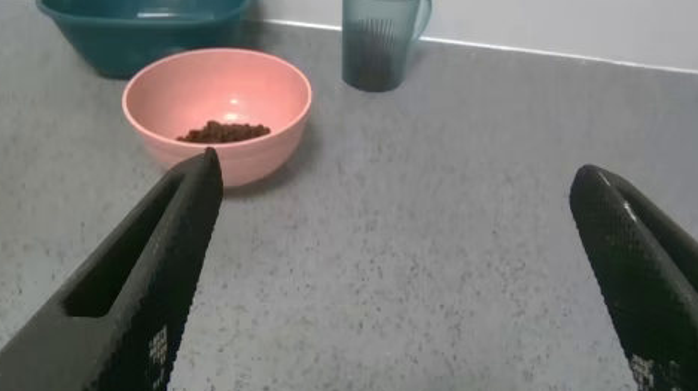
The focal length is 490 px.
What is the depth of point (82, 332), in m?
0.072
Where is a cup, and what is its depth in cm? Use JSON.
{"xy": [386, 0], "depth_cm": 47.2}
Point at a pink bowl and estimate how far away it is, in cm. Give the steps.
Position in the image: (225, 85)
Edges: (128, 83), (300, 136)
Size in the image = √((300 − 128)² + (136 − 83)²) = 180 px
True size ≈ 14.9 cm
Depth = focal length × true size ÷ size in the image = 490 × 14.9 ÷ 180 = 40.6 cm
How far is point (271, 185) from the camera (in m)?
0.416
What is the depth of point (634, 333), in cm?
9.4
